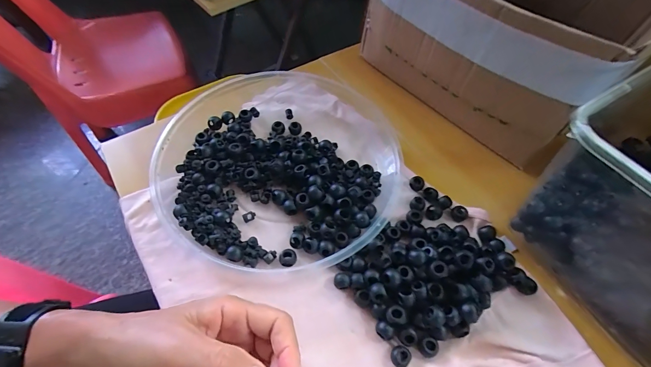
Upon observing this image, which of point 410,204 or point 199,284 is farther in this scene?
point 410,204

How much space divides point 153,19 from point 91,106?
0.285 meters

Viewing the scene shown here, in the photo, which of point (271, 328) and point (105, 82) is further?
point (105, 82)

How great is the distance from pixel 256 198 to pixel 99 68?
76.9cm

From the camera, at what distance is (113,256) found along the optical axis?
0.789 m

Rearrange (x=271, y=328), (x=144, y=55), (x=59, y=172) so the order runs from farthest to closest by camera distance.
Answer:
(x=59, y=172), (x=144, y=55), (x=271, y=328)

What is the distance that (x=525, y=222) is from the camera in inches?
11.00

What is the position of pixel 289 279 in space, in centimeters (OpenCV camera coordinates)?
(-3.1, 8.4, 27.1)

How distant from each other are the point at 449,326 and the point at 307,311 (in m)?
0.115

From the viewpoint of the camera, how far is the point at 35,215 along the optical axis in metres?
0.822

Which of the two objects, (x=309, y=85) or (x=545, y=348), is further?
(x=309, y=85)

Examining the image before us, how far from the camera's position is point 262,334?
214mm

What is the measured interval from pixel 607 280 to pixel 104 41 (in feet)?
3.396

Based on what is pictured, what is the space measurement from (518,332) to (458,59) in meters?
0.260

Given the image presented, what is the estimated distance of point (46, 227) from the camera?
2.638 feet

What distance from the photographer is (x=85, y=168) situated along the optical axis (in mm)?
900

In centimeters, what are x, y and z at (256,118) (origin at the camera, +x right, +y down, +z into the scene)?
(-8.2, -7.8, 36.9)

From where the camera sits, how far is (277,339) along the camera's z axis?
0.204 metres

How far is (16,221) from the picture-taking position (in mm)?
808

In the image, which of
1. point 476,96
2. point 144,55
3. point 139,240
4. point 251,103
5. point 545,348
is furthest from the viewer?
point 144,55

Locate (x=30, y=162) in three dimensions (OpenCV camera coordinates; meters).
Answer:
(-0.858, -0.060, 0.904)

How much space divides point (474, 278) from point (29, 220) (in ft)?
3.466

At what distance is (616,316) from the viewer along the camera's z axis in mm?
247
